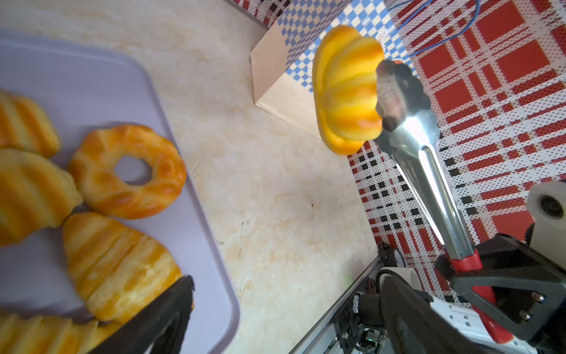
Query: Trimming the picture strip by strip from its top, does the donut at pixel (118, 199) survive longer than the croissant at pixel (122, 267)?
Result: no
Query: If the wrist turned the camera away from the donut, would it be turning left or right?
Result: right
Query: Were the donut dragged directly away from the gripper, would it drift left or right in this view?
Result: left
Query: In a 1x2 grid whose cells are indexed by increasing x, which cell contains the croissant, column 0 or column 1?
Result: column 0
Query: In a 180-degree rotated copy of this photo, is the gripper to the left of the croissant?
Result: yes
